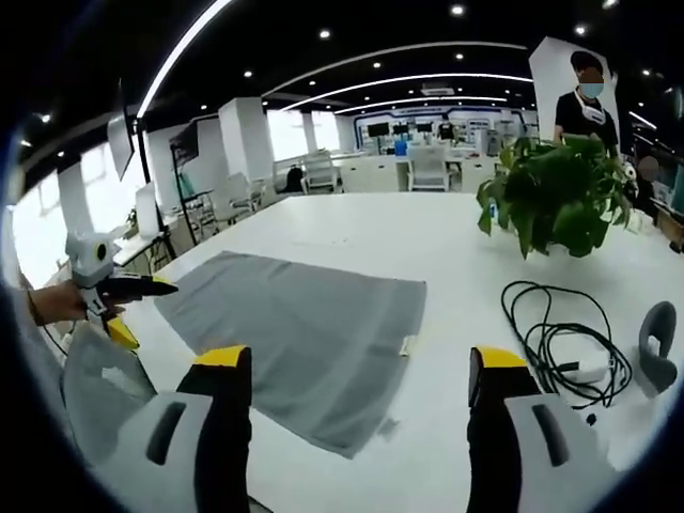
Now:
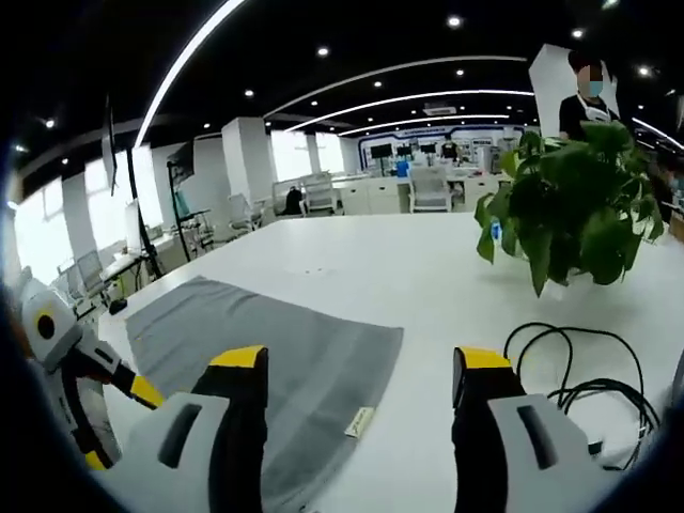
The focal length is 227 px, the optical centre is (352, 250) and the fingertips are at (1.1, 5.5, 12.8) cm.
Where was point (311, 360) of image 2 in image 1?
[359, 308]
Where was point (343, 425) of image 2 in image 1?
[397, 349]
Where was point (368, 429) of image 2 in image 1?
[414, 349]
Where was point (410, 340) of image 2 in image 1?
[432, 290]
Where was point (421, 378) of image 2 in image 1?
[445, 315]
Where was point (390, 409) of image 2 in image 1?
[427, 336]
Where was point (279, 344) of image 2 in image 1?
[325, 301]
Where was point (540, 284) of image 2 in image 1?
[525, 252]
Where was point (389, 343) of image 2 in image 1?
[417, 292]
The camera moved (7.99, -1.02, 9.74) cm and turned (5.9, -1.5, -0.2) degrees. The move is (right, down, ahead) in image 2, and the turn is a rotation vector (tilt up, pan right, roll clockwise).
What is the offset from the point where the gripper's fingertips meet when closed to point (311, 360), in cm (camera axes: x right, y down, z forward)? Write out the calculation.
Match in image 1: (359, 308)
Lens distortion: too large to triangulate
Depth ≈ 28.6 cm
Right of the camera ≈ -5.8 cm
Down from the camera ≈ 15.5 cm
Offset = (right, down, depth) - fingertips = (-5.8, 15.5, 28.6) - (1.1, 5.5, 12.8) = (-6.9, 10.0, 15.8) cm
If I closed now, would that point be between the fingertips? no
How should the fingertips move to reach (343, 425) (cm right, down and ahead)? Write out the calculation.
Match in image 1: (397, 349)
Lens distortion: too large to triangulate
Depth ≈ 18.5 cm
Right of the camera ≈ -1.0 cm
Down from the camera ≈ 18.6 cm
Offset = (right, down, depth) - fingertips = (-1.0, 18.6, 18.5) - (1.1, 5.5, 12.8) = (-2.1, 13.1, 5.7) cm
If I closed now, would that point be between the fingertips? no
